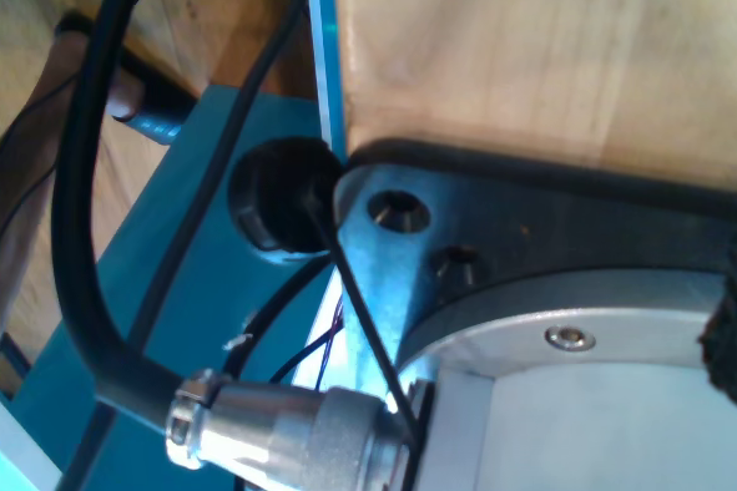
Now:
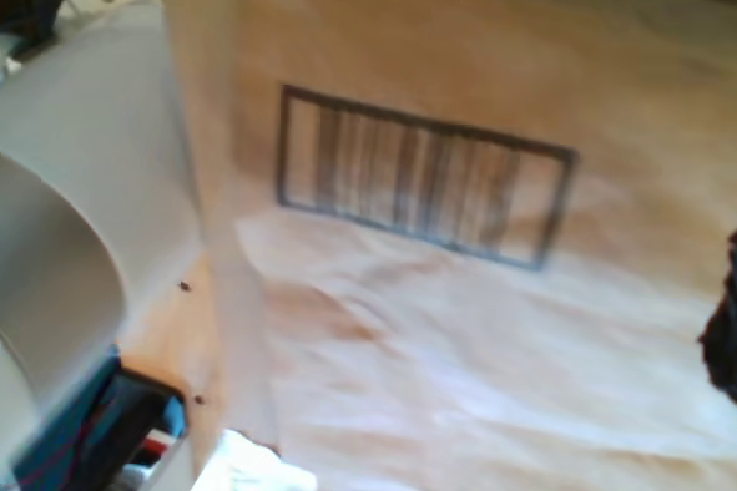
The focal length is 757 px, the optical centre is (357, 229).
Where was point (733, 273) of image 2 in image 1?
on the gripper
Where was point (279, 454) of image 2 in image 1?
out of view
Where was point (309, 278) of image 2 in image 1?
out of view
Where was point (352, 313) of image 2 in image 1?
out of view
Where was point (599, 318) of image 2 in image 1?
out of view
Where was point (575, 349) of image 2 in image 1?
out of view
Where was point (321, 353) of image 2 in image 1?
out of view
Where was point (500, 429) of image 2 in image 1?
out of view
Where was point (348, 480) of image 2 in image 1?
out of view
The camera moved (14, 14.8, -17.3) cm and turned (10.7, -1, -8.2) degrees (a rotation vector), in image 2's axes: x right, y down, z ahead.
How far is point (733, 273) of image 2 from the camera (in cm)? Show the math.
In image 1: it moves with the camera, so can't triangulate
Estimated depth: about 12.9 cm
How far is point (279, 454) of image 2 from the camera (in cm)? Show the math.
In image 1: out of view, so can't triangulate
Estimated depth: about 35.3 cm
